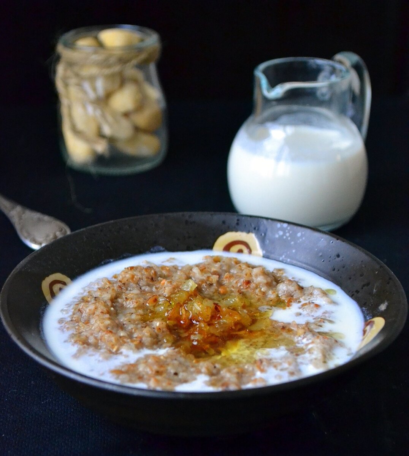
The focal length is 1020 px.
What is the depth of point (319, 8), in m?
0.802
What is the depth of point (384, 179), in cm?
63.1
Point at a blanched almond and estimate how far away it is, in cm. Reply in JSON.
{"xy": [118, 37], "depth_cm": 62.3}
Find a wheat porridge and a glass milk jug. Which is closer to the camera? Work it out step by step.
Wheat porridge: at (202, 323), depth ≈ 43.2 cm
Glass milk jug: at (304, 142), depth ≈ 54.7 cm
Comparison: 43.2 < 54.7
Closer: wheat porridge
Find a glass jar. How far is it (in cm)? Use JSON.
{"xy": [111, 98], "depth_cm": 61.6}
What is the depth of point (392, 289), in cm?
43.2
